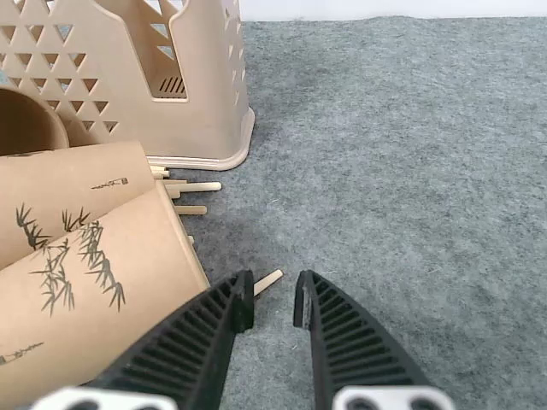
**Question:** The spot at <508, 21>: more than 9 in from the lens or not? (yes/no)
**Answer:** yes

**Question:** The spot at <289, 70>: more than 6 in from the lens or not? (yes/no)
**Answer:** yes

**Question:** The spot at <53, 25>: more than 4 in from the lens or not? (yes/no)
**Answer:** yes

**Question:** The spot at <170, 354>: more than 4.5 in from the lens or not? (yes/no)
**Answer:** no

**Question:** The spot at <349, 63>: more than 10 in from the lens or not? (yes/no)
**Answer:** yes

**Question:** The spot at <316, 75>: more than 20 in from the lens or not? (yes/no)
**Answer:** no

